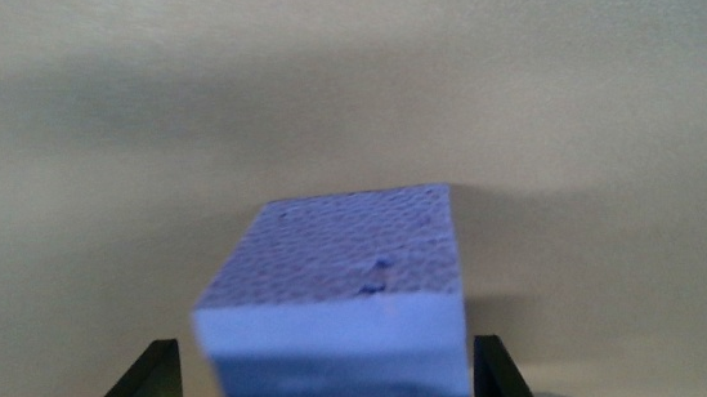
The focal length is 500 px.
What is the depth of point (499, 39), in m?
0.138
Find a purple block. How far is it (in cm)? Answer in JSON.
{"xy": [329, 321], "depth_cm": 11.0}
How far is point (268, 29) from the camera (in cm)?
14.4
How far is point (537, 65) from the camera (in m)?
0.140
